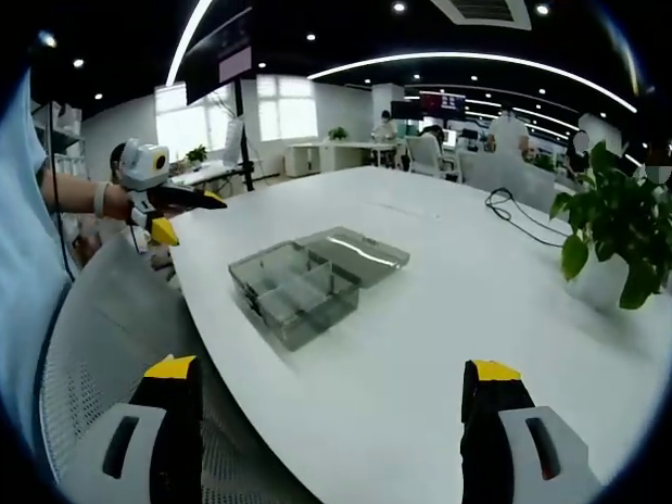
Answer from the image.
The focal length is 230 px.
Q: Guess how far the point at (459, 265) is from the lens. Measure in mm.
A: 377 millimetres
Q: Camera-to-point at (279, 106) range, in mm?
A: 4326 millimetres
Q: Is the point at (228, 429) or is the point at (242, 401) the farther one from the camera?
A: the point at (242, 401)
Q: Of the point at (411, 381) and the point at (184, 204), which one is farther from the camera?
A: the point at (184, 204)
